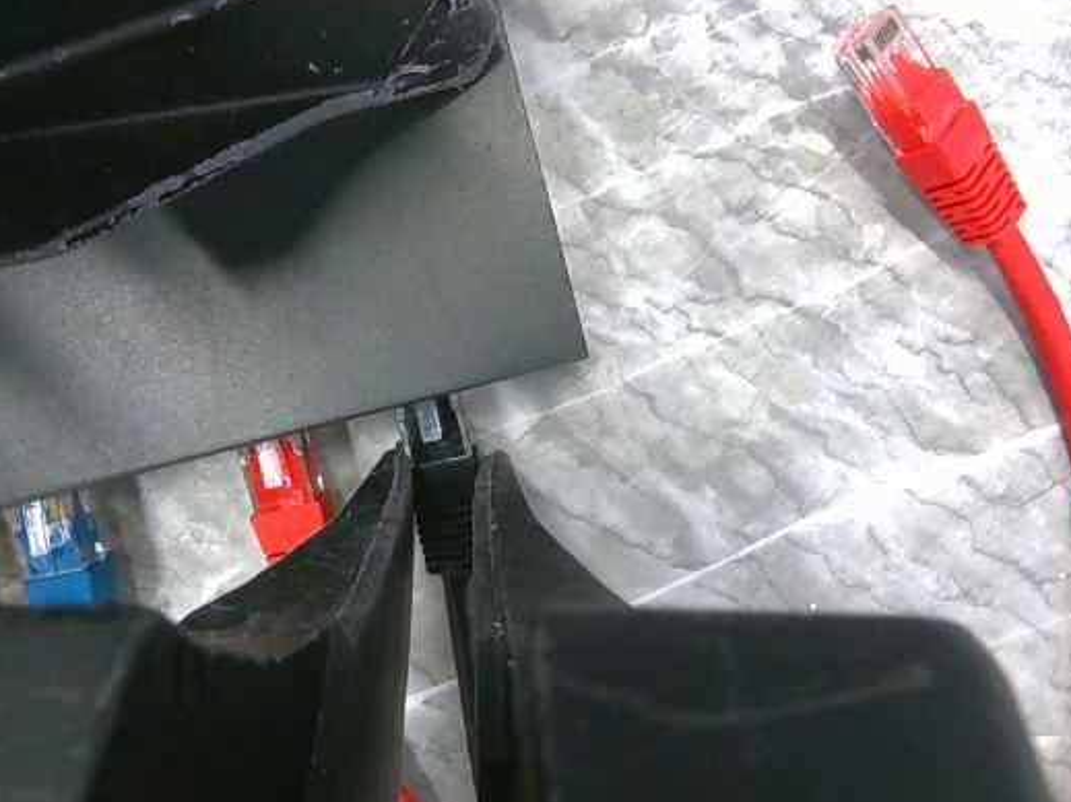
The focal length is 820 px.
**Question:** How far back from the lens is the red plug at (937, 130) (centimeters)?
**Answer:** Somewhere near 13.2cm.

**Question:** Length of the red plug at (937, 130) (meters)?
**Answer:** It's about 0.045m long.

